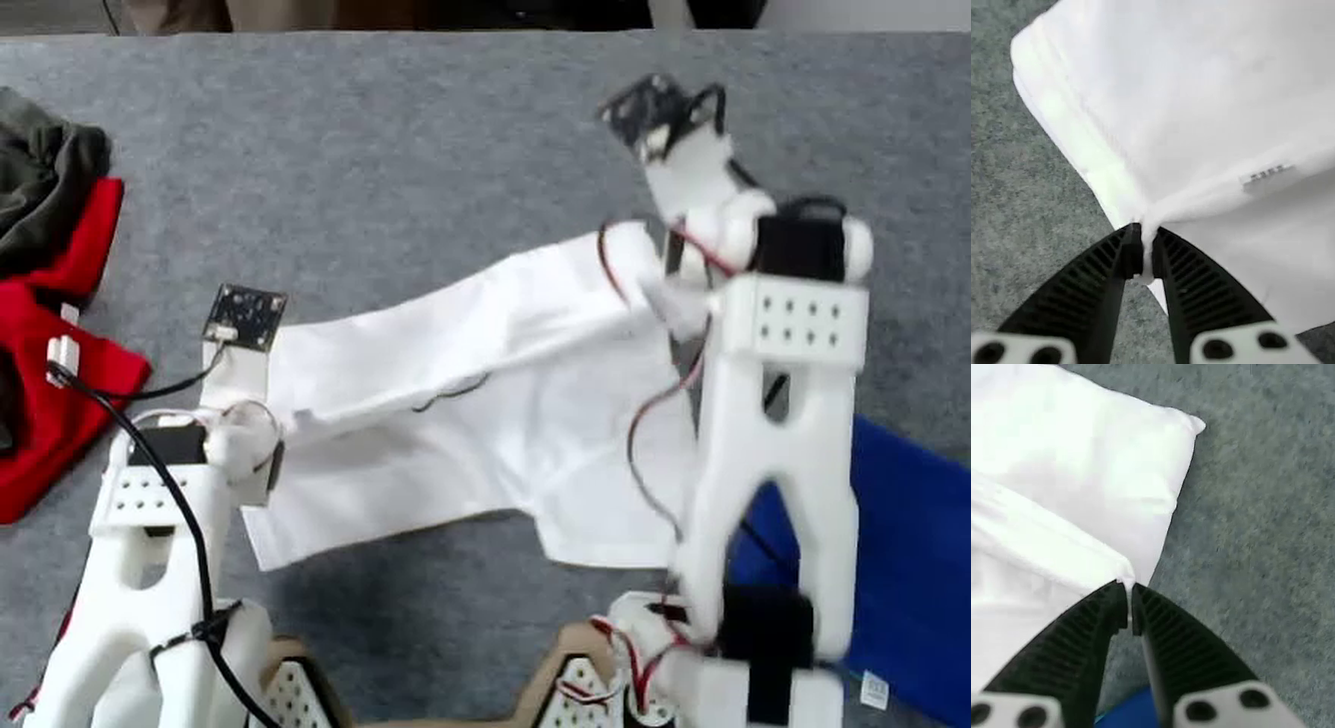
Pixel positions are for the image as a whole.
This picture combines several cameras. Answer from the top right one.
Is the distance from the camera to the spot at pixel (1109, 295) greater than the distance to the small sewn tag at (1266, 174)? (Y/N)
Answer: N.
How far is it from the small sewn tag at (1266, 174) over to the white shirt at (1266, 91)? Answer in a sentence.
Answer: The distance from the small sewn tag at (1266, 174) to the white shirt at (1266, 91) is 1.3 inches.
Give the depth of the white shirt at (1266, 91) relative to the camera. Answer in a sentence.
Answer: The camera sees the white shirt at (1266, 91) at a depth of 5.3 inches.
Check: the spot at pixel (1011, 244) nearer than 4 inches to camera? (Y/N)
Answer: N.
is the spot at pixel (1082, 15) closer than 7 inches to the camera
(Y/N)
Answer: Y.
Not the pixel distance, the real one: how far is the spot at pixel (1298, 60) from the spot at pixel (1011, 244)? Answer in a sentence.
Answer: Between the spot at pixel (1298, 60) and the spot at pixel (1011, 244), the distance is 5.8 inches.
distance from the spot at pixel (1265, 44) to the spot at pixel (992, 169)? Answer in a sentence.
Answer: The vector from the spot at pixel (1265, 44) to the spot at pixel (992, 169) has a length of 5.0 inches.
